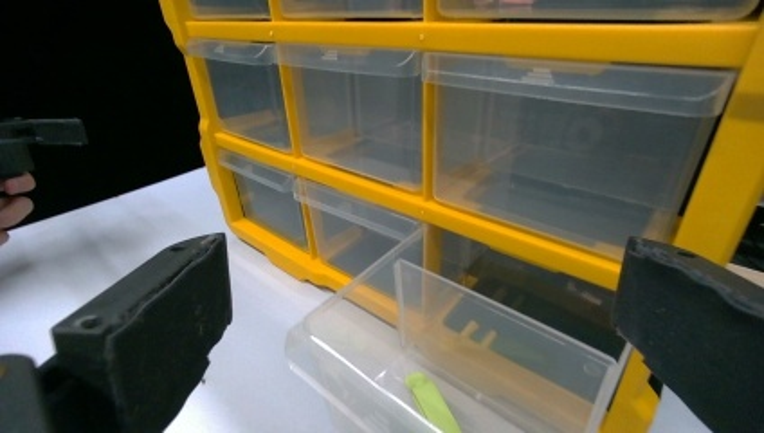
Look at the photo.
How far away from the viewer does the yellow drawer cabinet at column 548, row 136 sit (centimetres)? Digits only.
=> 17.1
